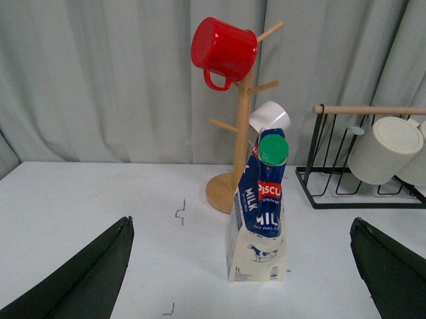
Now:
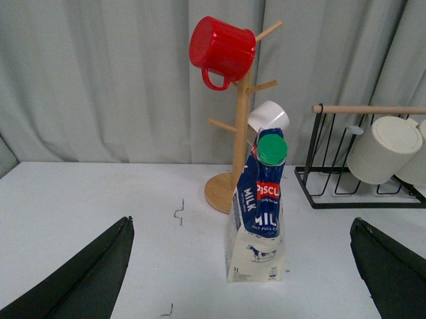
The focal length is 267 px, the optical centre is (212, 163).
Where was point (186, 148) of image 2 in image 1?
[187, 148]
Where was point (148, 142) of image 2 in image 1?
[149, 142]
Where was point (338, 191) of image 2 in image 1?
[339, 192]
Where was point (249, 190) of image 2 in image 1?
[250, 190]
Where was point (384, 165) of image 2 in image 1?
[385, 165]
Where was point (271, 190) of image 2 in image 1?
[273, 190]
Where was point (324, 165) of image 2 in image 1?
[325, 165]
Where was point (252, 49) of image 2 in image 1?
[254, 50]
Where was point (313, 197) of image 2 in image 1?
[314, 197]
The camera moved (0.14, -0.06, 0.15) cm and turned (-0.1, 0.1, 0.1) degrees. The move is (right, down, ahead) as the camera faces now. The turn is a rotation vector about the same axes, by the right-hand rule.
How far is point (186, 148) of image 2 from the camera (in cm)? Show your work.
In image 1: (187, 148)
Lens distortion: small
With the camera's turn undone = (187, 148) rotated by (0.1, -0.1, -0.1) degrees = (187, 148)
Parallax in x = 187 - 186 = 1 px, too small to triangulate
Estimated depth ≈ 58.8 cm
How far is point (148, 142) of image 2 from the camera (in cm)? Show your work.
In image 1: (149, 142)
Lens distortion: small
With the camera's turn undone = (149, 142) rotated by (0.1, -0.1, -0.1) degrees = (148, 142)
Parallax in x = 148 - 148 = 0 px, too small to triangulate
Estimated depth ≈ 57.5 cm
